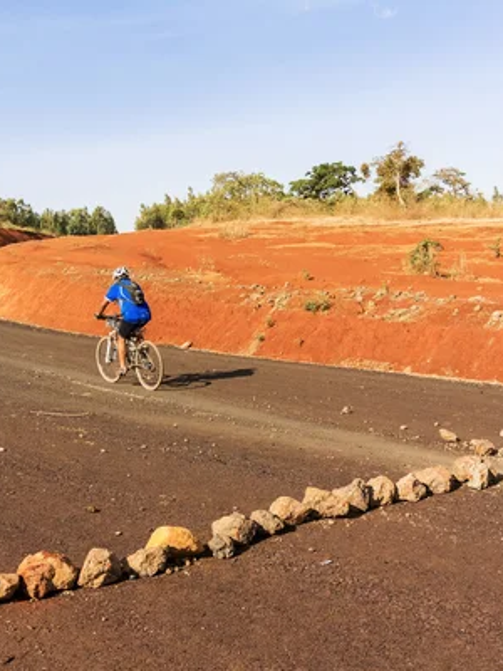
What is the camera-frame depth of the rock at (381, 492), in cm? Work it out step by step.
Opposite edges: (381, 475), (381, 506)
True size across the view ≈ 29.5 cm
Apparent size = 506 - 475 = 31 px
Focal length ≈ 710 px
Depth = focal length × true size / apparent size = 710 × 29.5 / 31 = 675.6 cm
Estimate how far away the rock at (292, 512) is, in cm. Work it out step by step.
Opposite edges: (275, 499), (305, 521)
True size across the view ≈ 32.5 cm
Apparent size = √((305 - 275)² + (521 - 499)²) = 37 px
Depth = focal length × true size / apparent size = 710 × 32.5 / 37 = 623.6 cm
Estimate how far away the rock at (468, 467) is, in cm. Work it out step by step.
Opposite edges: (455, 477), (480, 457)
True size across the view ≈ 32.4 cm
Apparent size = √((480 - 455)² + (477 - 457)²) = 32 px
Depth = focal length × true size / apparent size = 710 × 32.4 / 32 = 718.9 cm
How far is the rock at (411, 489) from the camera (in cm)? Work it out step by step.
Opposite edges: (395, 487), (427, 487)
True size across the view ≈ 30.4 cm
Apparent size = 427 - 395 = 32 px
Depth = focal length × true size / apparent size = 710 × 30.4 / 32 = 674.5 cm
